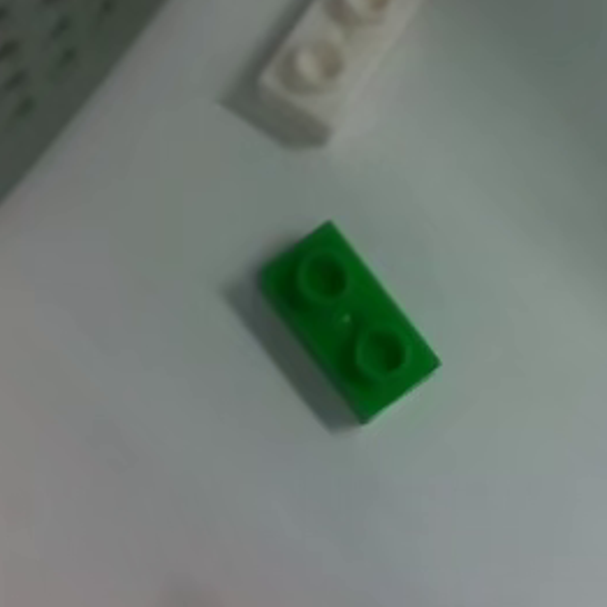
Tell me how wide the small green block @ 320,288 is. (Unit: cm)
1.6 centimetres
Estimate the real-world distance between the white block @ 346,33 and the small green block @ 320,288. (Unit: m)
0.046 metres
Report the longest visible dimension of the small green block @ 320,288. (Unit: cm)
3.1 centimetres
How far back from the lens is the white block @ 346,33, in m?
0.244 metres
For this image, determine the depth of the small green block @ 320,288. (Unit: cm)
23.4 centimetres
